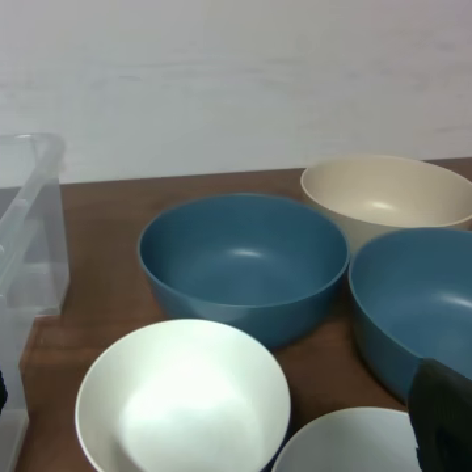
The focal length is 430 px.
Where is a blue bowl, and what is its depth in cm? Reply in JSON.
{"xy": [245, 255], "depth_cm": 41.5}
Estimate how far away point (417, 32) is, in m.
0.524
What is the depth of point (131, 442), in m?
0.258
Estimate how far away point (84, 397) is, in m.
0.246
